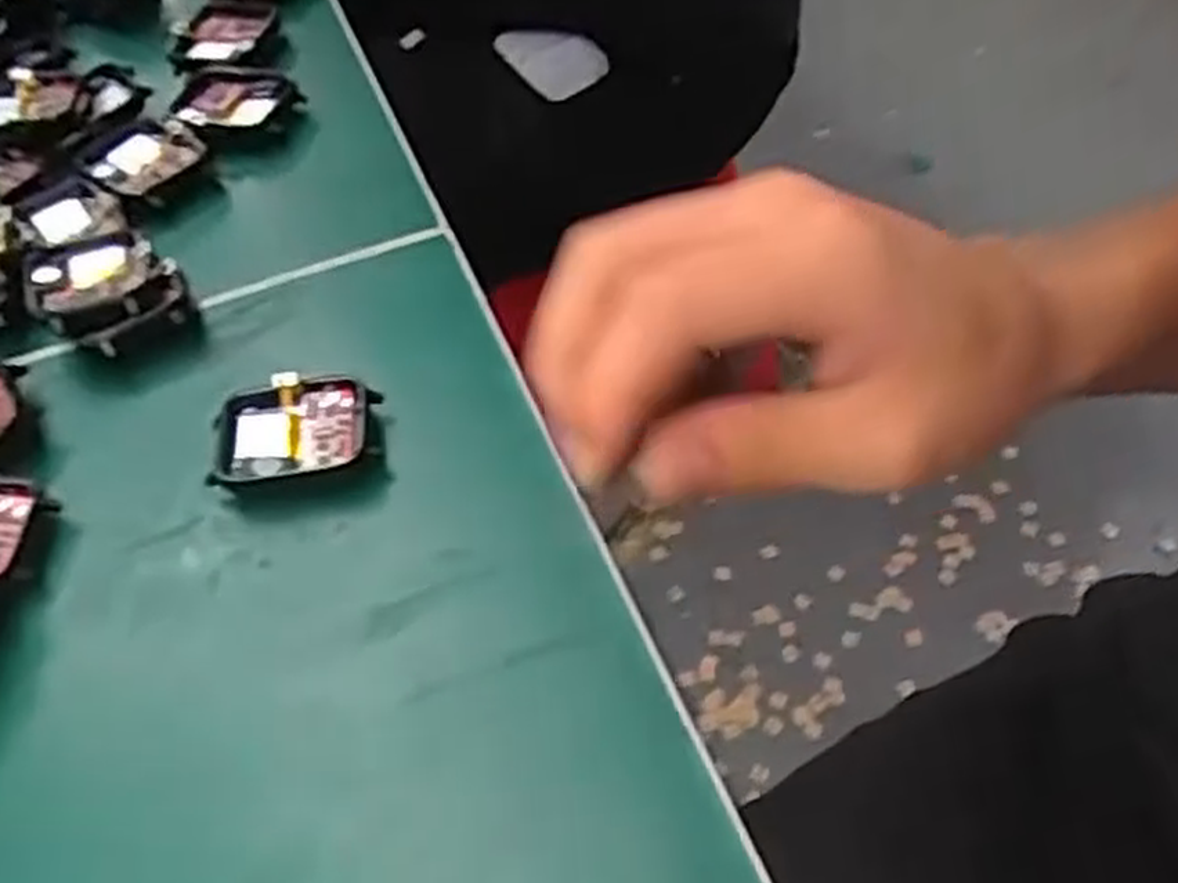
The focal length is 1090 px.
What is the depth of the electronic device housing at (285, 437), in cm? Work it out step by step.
Opposite edges: (215, 428), (382, 401)
Real size ≈ 5.0 cm
Size in pixels = √((382 − 215)² + (428 − 401)²) = 169 px
Depth = focal length × real size ÷ size in pixels = 1090 × 5.0 ÷ 169 = 32.2 cm
